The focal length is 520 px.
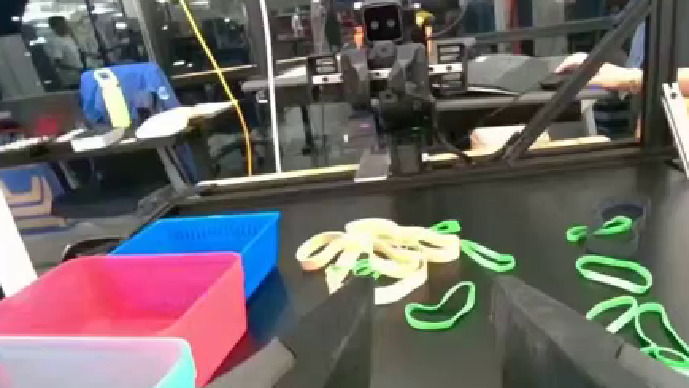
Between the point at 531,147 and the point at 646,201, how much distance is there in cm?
24.4

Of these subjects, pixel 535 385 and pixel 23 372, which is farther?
pixel 23 372

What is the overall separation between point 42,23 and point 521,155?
3653mm

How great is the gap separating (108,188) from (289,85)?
6.521 ft

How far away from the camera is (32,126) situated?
2.456 metres

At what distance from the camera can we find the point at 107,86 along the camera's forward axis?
2.387m

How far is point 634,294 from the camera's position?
40.2 cm

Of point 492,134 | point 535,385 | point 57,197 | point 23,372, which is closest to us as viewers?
point 535,385

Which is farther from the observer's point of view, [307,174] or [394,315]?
[307,174]

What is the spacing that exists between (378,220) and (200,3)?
3133mm

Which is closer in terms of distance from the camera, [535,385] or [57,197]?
[535,385]

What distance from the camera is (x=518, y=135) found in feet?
2.362

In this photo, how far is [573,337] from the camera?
7.1 cm

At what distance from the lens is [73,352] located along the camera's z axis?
0.361 metres

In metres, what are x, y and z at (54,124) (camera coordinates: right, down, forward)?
(-1.305, -0.311, 2.446)

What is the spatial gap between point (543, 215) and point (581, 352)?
0.550 meters

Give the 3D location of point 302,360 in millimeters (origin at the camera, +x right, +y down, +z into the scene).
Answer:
(-5, 21, 66)

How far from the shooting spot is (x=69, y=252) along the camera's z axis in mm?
645

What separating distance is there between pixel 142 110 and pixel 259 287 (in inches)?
87.10

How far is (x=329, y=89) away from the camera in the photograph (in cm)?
60.4

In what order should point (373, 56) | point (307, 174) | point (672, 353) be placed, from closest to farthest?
point (672, 353)
point (373, 56)
point (307, 174)

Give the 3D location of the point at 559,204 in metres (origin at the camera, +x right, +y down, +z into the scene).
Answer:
(0.261, 0.012, 0.602)

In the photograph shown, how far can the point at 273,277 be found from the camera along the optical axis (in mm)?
544
